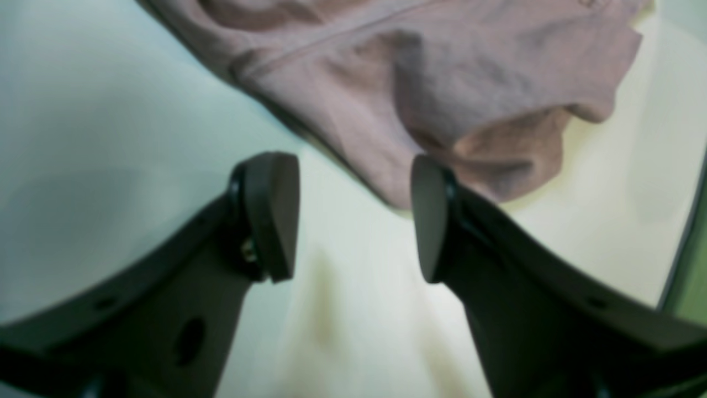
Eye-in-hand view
Q1. Tell me if pixel x=220, y=168 is nearer to the camera than 30 cm.
A1. yes

Q2. Pixel x=402, y=320 or pixel x=313, y=55: which one is nearer the camera?
A2. The nearer one is pixel x=313, y=55.

Q3. From where the camera sits, does pixel x=453, y=214 lie nearer than pixel x=112, y=17?
A3. yes

Q4. From the camera, how far is pixel x=158, y=335 in cm?
A4. Approximately 5.7 cm.

Q5. What's the distance to pixel x=113, y=113 from the camera position in cm?
A5. Somewhere near 14.0 cm.

